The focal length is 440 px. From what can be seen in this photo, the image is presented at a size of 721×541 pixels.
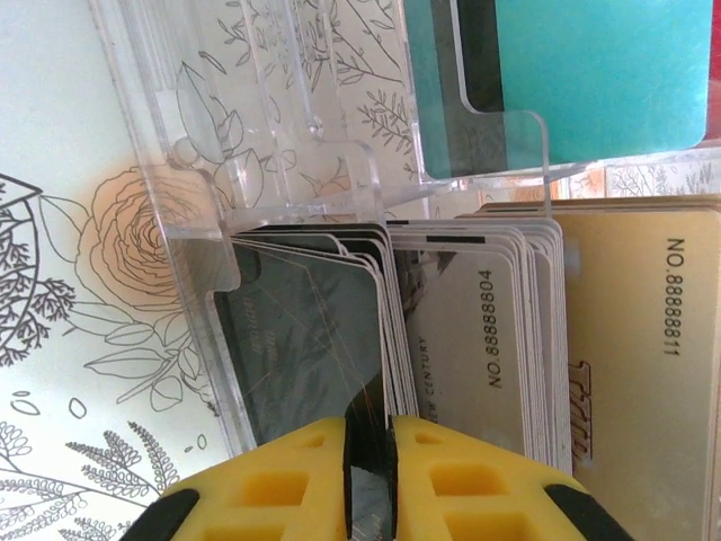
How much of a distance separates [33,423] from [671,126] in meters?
0.156

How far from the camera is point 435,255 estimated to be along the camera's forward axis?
0.283 feet

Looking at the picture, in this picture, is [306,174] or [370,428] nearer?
[370,428]

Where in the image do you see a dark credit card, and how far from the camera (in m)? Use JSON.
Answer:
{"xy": [303, 338], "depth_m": 0.098}

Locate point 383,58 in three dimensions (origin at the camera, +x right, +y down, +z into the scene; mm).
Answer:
(7, -72, 149)

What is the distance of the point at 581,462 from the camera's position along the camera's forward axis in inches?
4.53

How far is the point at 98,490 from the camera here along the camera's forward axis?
0.367 feet

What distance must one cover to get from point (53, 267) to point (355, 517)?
90mm

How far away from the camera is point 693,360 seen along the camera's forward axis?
9.2 centimetres

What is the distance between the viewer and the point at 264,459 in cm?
7.3

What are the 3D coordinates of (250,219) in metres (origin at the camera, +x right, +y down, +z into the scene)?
(-0.033, -0.015, 0.128)

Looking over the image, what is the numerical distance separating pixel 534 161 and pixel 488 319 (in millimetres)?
42

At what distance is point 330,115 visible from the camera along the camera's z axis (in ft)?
0.457

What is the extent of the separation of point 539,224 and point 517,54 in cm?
4.0

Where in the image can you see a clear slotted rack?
[281,114]

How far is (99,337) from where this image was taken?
10.8 cm

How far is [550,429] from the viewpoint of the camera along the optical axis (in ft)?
0.310

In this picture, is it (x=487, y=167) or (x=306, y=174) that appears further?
(x=306, y=174)

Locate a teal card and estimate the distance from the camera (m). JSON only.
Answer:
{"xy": [586, 69], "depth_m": 0.093}
